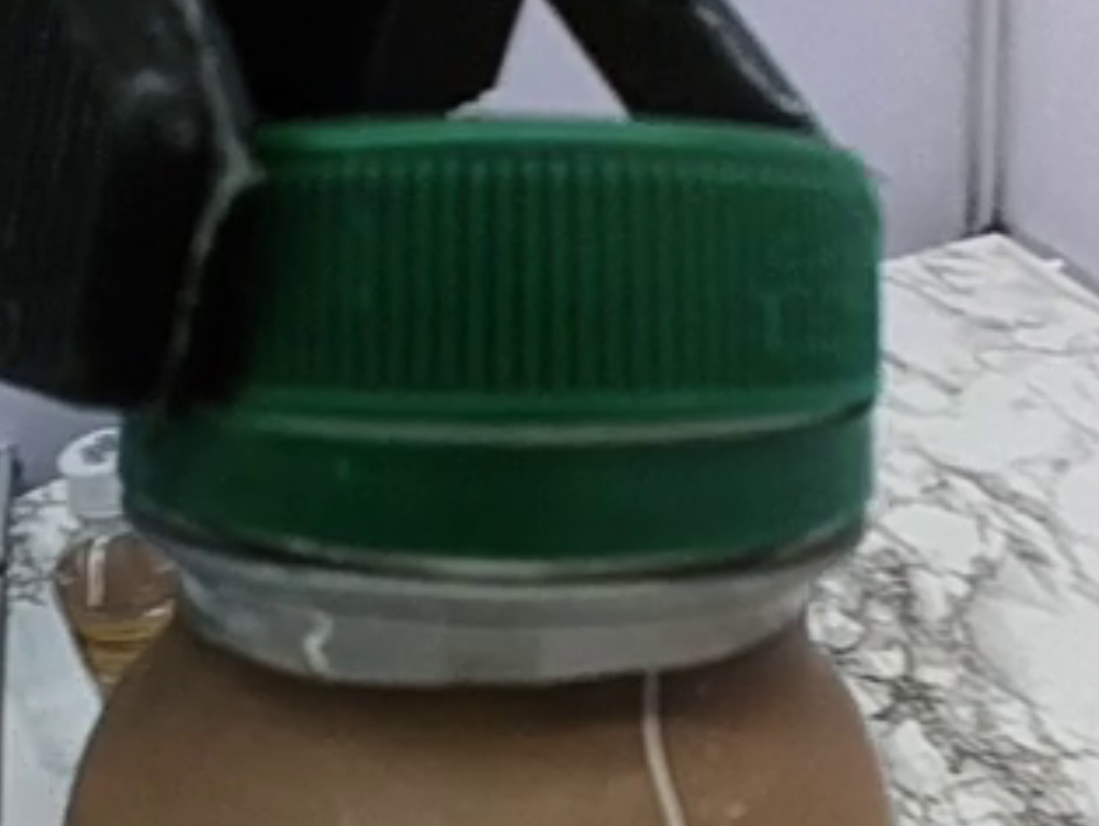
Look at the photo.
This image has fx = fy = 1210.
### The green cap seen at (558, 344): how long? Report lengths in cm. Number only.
3.2

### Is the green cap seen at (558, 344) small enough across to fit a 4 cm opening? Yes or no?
Yes.

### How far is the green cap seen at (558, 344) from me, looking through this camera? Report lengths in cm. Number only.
4.8

